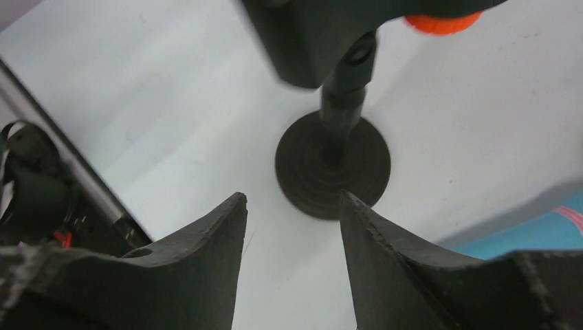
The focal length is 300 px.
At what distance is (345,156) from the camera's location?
0.277m

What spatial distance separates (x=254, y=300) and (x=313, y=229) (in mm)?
81

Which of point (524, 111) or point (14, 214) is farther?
point (524, 111)

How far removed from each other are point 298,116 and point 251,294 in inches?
6.95

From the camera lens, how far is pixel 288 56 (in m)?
0.081

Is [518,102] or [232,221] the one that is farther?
[518,102]

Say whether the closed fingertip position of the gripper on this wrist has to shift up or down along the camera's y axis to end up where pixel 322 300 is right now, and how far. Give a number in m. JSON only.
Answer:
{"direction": "down", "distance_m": 0.099}

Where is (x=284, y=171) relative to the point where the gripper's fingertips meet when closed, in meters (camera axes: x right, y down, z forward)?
(-0.009, -0.012, 0.133)

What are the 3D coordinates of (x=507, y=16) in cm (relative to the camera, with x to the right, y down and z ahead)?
(23.4, -16.5, 32.1)

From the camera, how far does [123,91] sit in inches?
13.11

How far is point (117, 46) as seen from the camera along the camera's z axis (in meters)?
0.352

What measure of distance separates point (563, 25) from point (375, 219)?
37.1 centimetres

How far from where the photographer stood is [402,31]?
325 millimetres

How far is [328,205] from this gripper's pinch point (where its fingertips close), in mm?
124

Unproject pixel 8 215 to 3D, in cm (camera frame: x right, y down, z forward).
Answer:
(-22.2, 3.8, 22.8)

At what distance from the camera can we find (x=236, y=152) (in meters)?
0.301

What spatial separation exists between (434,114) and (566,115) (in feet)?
0.406

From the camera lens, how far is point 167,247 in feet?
0.258

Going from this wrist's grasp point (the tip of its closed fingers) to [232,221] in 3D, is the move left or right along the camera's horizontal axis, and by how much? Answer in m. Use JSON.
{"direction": "left", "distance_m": 0.022}

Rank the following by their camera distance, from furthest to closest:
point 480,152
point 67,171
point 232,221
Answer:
point 67,171 → point 480,152 → point 232,221

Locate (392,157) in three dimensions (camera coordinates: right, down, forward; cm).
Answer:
(9.6, -0.8, 28.6)

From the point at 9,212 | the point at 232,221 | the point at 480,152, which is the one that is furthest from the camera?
the point at 480,152

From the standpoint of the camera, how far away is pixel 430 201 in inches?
10.71

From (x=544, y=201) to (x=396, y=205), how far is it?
13.1cm

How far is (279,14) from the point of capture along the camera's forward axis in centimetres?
6.9

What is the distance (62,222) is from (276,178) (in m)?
0.205
